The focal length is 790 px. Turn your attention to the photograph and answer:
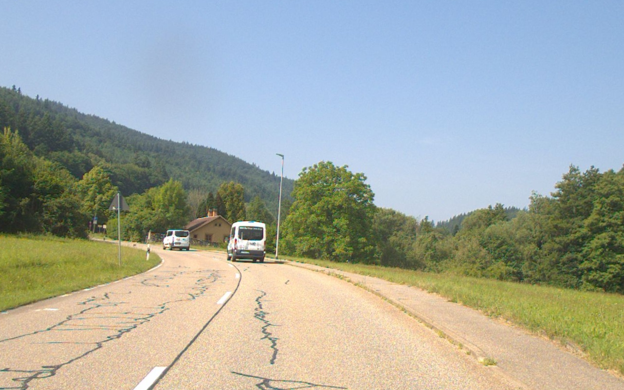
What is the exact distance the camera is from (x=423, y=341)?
444 inches

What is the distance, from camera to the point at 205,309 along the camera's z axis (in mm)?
15360

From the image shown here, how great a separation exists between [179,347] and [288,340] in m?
1.70

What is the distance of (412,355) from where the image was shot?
32.7 feet

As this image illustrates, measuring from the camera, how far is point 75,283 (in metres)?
21.5

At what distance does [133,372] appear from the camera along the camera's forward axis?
27.7 ft

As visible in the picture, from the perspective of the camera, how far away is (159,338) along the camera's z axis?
11186 millimetres

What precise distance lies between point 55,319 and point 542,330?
26.4ft

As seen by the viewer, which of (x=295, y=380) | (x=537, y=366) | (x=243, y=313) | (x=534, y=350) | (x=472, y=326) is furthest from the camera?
(x=243, y=313)

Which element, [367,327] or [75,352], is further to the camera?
[367,327]

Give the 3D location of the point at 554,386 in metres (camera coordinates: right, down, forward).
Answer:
(2.47, 1.86, 7.95)

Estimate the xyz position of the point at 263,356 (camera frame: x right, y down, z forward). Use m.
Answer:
(-0.60, 1.90, 9.65)

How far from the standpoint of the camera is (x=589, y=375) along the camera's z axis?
884 cm

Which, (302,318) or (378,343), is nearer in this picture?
(378,343)

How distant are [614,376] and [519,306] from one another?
5.93 m

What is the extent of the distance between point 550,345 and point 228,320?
5.47 m

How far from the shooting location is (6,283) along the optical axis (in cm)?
1818

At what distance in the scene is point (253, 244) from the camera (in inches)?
1902

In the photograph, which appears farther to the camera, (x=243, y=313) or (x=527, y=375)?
(x=243, y=313)

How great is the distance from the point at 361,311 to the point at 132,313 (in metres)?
4.47

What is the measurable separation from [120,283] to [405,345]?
46.6ft

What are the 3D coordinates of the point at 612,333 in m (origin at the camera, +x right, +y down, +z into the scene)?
(4.26, 1.87, 11.12)

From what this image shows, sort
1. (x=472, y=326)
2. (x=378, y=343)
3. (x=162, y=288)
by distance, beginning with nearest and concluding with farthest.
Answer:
(x=378, y=343), (x=472, y=326), (x=162, y=288)
